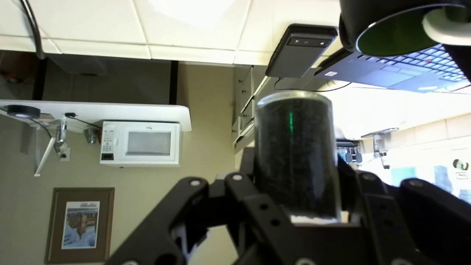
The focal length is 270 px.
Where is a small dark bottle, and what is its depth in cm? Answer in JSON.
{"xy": [296, 150], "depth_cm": 13.1}
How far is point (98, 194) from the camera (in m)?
2.03
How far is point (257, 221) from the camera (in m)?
0.09
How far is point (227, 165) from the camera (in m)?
2.25
